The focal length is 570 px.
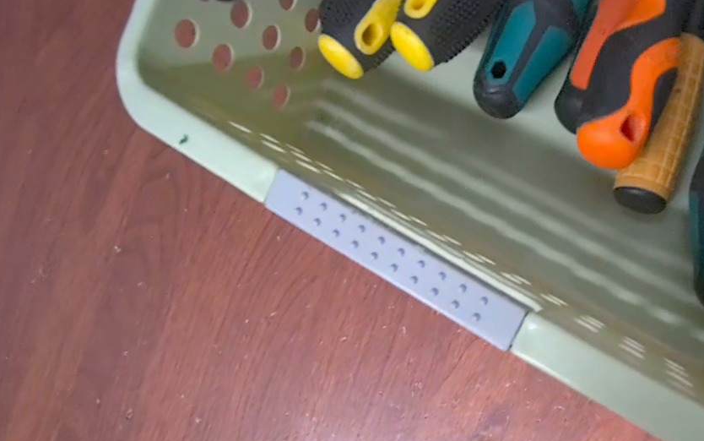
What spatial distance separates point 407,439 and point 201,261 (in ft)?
0.398

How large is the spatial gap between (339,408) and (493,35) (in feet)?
0.487

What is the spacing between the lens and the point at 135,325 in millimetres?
296

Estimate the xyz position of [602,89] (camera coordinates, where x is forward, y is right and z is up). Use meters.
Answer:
(0.170, 0.077, 0.039)

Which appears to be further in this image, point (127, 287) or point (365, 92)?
point (127, 287)

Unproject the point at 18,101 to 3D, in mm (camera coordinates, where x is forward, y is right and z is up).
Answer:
(349, -155, 49)

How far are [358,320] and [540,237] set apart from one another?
0.271ft

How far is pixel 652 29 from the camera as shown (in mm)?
169

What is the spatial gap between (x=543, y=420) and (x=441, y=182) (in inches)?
3.81

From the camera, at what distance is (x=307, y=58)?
0.255 m

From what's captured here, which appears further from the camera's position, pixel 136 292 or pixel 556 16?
pixel 136 292

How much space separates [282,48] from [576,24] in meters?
0.110

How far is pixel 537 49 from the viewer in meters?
0.198

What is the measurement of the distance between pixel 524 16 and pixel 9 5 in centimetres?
27.4

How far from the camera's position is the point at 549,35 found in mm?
197

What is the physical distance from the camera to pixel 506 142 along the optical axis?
8.73 inches

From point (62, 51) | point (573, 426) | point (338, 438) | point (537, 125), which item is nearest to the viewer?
point (573, 426)

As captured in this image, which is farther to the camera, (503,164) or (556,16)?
(503,164)

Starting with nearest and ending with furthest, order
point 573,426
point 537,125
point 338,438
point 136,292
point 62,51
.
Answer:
point 573,426, point 537,125, point 338,438, point 136,292, point 62,51

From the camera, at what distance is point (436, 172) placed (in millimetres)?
234

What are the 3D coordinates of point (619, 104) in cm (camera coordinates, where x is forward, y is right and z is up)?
(16.5, 8.0, 3.4)

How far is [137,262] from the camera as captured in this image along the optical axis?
0.300m

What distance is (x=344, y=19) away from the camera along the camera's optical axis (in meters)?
0.215
